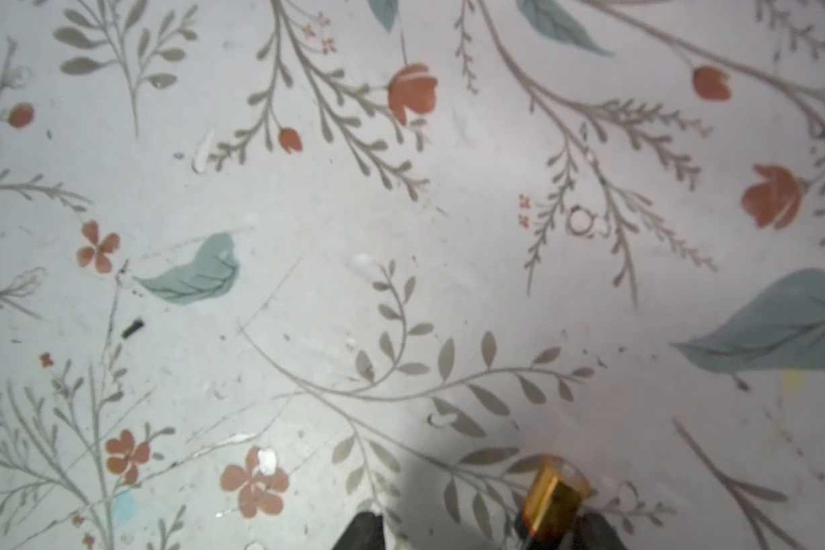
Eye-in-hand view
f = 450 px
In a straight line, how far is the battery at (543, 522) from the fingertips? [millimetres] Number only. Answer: 15
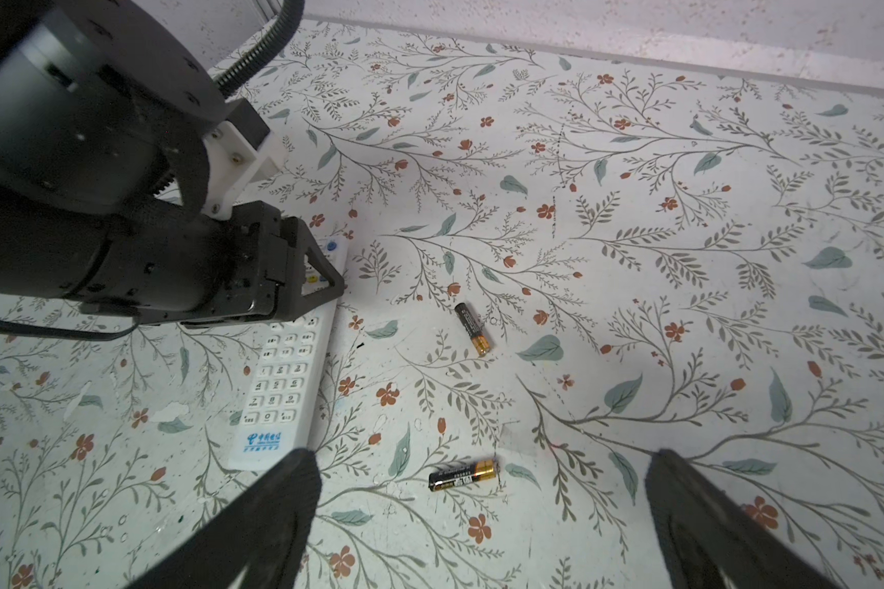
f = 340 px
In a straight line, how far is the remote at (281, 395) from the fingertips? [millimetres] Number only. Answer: 226
